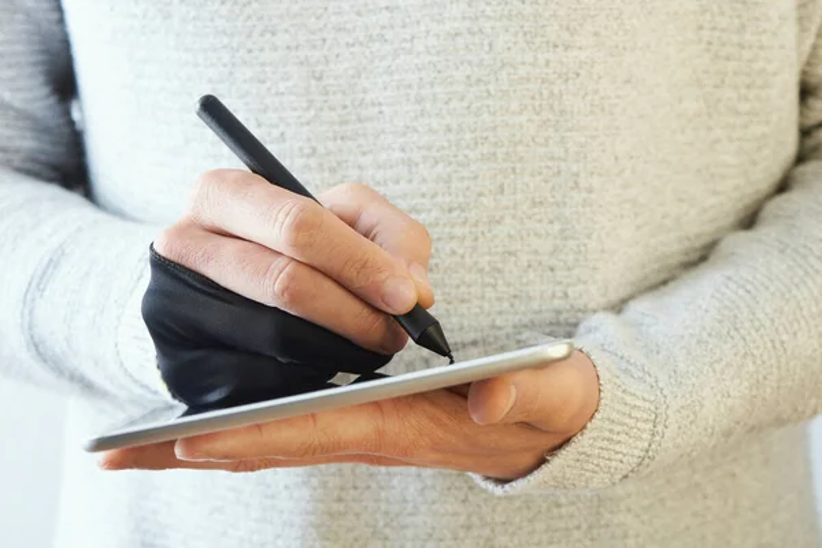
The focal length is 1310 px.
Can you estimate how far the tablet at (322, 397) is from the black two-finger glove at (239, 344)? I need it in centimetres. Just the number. 8.6
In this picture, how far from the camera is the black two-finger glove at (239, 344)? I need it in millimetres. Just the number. 568
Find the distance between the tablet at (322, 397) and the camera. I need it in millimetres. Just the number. 494
